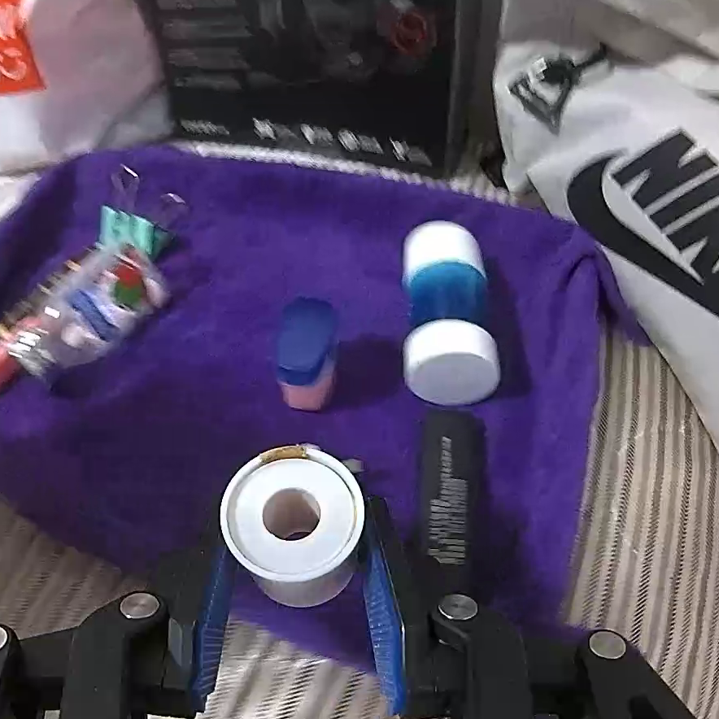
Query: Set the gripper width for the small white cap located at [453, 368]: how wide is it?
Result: About 3.5 centimetres across.
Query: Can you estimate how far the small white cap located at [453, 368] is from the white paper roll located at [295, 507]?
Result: Estimated: 9.8 centimetres.
